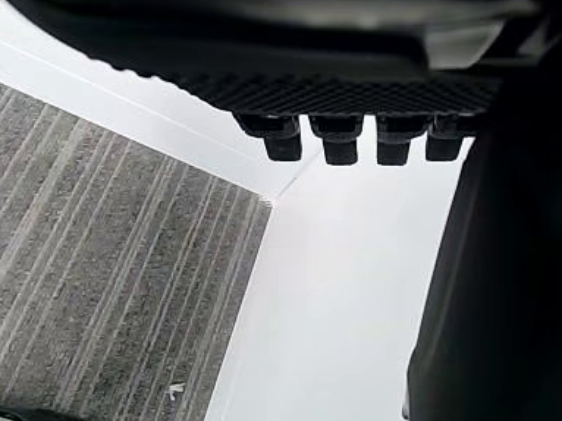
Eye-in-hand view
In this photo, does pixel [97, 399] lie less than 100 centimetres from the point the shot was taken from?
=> yep
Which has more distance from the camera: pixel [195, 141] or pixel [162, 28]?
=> pixel [195, 141]
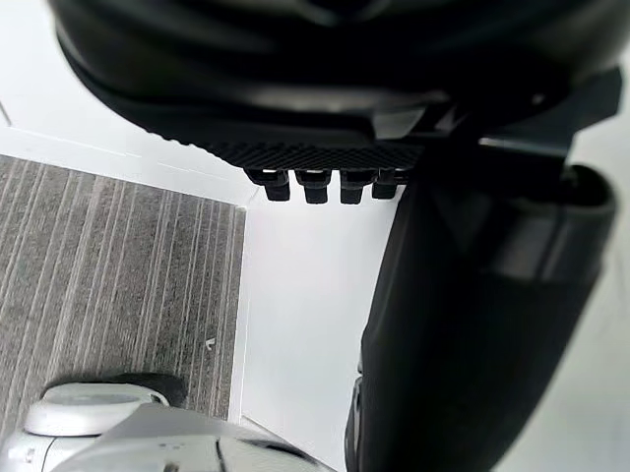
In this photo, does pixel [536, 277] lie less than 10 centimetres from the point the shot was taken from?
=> yep
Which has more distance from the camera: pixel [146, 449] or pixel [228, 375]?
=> pixel [228, 375]
